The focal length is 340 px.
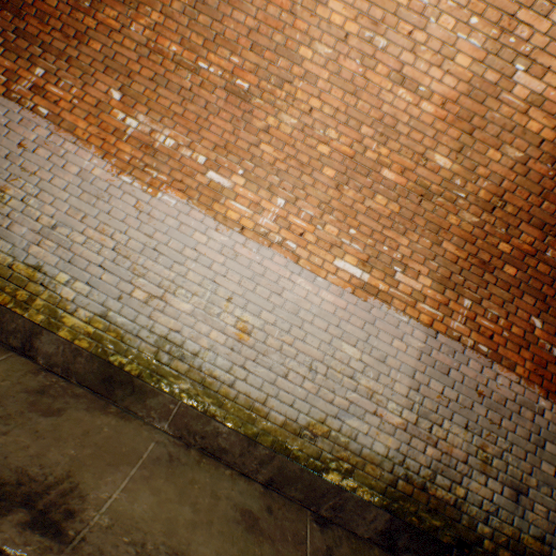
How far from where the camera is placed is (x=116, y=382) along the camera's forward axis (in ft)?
9.03

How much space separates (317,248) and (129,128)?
2284 mm

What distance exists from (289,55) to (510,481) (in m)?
4.61

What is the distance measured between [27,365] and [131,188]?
1763 mm

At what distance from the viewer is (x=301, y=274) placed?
3361 mm

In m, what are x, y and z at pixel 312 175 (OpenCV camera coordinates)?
(0.37, -1.09, 3.60)

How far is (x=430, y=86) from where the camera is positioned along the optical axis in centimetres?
334

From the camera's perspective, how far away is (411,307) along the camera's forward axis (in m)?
3.42

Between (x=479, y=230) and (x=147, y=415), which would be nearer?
(x=147, y=415)

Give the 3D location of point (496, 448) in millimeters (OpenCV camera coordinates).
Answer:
(2031, 1579, 3159)

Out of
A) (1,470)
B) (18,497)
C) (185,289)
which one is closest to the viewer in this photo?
(18,497)

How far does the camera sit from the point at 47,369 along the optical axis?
2660 millimetres

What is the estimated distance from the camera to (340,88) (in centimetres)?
350

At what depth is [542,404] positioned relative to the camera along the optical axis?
3343 millimetres

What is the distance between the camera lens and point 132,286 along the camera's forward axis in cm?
309

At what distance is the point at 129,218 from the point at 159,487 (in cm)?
228

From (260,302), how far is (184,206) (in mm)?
1215

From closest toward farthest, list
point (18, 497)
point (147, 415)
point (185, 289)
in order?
point (18, 497), point (147, 415), point (185, 289)

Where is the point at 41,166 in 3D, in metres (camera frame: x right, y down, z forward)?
(-2.24, -1.06, 3.29)

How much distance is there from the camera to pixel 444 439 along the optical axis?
10.2ft

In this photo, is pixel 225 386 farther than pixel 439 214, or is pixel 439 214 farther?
pixel 439 214

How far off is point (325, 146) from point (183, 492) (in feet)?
10.8

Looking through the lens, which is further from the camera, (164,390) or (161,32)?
(161,32)
